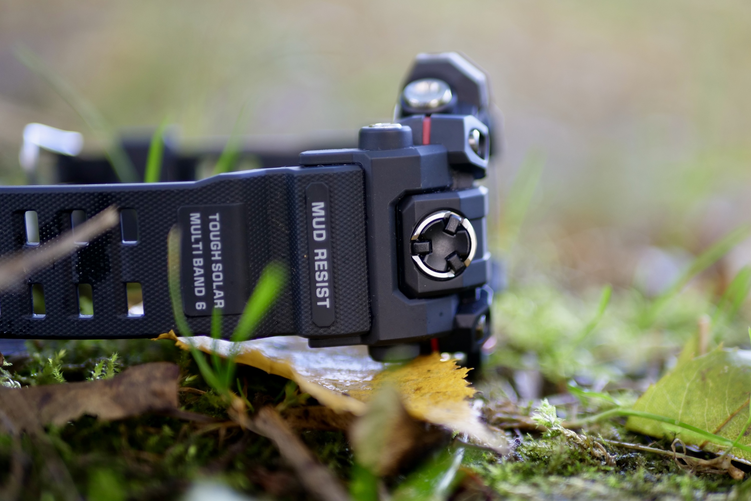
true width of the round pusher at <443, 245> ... 0.4 in.
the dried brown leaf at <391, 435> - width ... 0.5 in.
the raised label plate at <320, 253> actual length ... 1.0 in.
